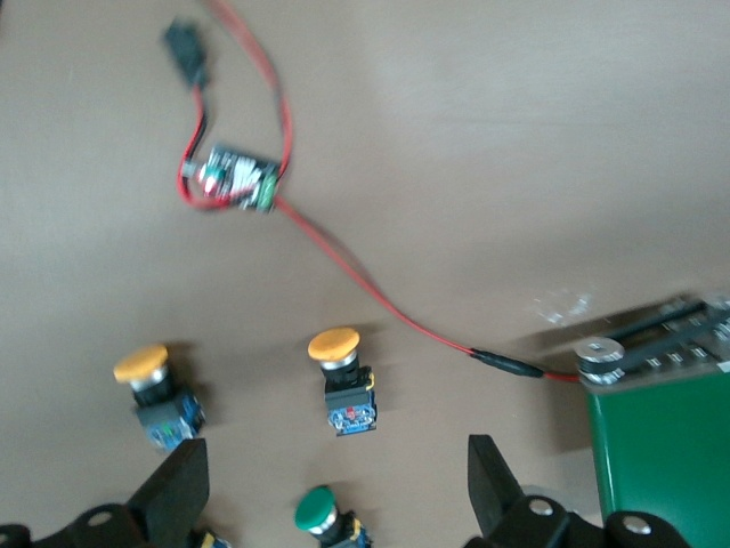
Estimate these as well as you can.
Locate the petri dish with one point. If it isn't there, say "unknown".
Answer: unknown
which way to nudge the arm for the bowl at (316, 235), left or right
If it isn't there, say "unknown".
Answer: unknown
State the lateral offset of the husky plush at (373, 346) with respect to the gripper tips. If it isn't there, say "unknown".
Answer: unknown
Can the camera see the green-capped button right now? True or false?
Answer: True
